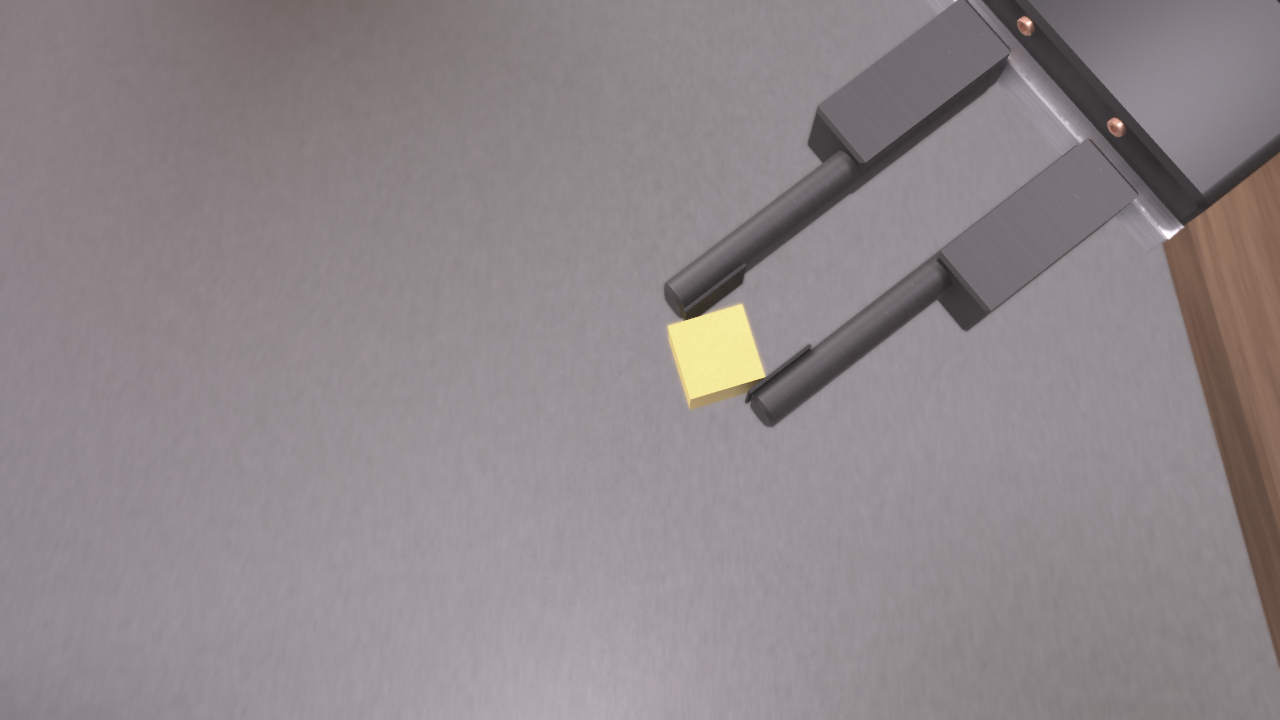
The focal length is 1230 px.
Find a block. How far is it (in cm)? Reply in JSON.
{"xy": [715, 356], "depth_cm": 30.4}
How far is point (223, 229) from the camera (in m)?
1.666
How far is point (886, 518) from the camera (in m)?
1.360
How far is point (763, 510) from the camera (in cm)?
137.5
